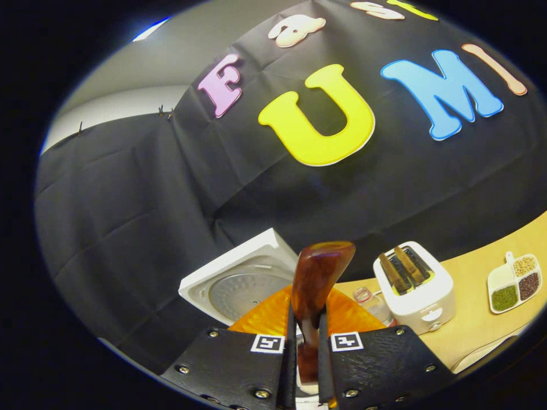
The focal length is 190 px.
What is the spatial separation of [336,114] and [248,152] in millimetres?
356

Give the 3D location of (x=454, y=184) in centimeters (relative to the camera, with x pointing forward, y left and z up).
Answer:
(31.1, -48.2, 7.1)

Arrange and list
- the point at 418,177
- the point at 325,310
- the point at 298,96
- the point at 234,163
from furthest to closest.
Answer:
the point at 234,163
the point at 298,96
the point at 418,177
the point at 325,310

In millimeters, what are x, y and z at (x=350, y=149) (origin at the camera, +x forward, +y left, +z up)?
(446, -205, 175)

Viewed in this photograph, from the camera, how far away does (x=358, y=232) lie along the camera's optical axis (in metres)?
0.526

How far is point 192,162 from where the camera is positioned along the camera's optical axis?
823 mm

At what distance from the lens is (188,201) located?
832 millimetres

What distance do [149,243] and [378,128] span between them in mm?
1126

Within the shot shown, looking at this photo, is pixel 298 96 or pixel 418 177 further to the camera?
pixel 298 96

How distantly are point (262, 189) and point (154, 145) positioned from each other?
0.794 meters

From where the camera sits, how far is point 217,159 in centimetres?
76.7

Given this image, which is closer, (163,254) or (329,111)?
(329,111)

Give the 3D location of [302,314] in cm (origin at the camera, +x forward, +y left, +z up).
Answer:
(8.9, -1.4, -7.3)

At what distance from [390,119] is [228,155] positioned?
61.4 cm

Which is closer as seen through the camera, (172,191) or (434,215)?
(434,215)

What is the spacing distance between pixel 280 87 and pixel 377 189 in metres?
0.485

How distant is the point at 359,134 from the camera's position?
1.375 ft

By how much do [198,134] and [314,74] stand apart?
2.002 ft

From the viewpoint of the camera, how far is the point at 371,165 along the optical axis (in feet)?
1.432

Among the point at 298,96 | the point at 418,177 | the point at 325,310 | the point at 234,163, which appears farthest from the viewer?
the point at 234,163

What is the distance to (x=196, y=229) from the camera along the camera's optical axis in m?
0.844

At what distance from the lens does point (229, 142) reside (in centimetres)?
70.5

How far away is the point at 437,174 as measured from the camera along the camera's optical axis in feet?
1.100
